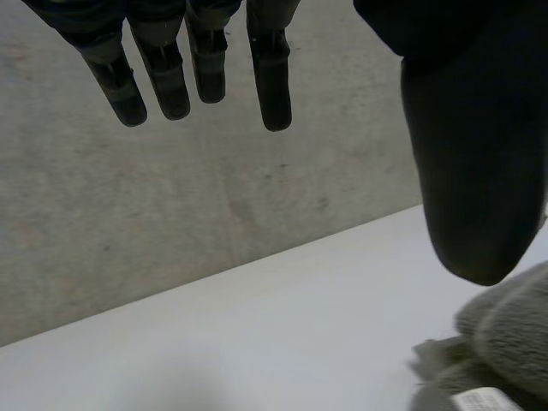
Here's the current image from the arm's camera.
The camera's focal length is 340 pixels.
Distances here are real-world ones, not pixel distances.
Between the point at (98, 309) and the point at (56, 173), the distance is 0.225 m.
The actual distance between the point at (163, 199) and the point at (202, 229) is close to 0.087 m.
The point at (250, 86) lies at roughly 0.635 m from the camera.
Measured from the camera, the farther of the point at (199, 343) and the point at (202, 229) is the point at (202, 229).
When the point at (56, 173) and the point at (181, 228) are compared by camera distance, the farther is the point at (181, 228).
